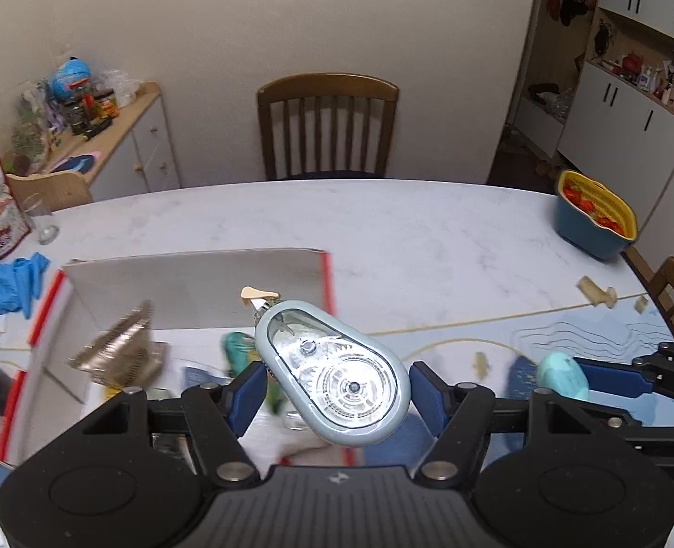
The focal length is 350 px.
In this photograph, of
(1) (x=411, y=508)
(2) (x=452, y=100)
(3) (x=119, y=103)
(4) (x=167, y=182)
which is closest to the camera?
(1) (x=411, y=508)

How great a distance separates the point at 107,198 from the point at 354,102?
2.684 feet

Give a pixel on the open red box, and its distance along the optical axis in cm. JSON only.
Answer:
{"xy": [38, 319], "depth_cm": 23.4}

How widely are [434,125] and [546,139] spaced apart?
70.91 inches

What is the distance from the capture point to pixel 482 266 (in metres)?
0.46

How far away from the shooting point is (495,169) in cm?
223.8

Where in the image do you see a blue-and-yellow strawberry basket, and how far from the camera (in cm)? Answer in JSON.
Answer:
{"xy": [594, 221], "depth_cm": 43.4}

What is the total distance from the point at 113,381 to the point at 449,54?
4.195 ft

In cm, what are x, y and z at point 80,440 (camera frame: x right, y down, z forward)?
(-5.8, 3.7, 5.6)

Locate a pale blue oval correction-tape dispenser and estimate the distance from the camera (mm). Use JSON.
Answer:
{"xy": [333, 371], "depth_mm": 150}

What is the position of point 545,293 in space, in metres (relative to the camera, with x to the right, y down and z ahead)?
(0.296, 0.025, 0.431)

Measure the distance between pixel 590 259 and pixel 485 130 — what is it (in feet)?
3.11

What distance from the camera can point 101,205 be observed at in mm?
524

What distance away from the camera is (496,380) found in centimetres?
34.0

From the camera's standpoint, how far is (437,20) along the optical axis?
901mm

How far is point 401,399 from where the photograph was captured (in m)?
0.14

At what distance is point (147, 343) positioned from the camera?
0.915 ft

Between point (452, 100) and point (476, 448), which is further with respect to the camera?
point (452, 100)

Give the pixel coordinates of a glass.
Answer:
[43,217]

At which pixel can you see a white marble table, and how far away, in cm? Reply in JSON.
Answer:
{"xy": [435, 235], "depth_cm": 49.8}

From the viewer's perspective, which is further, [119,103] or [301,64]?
[301,64]

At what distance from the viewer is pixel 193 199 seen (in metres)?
0.53
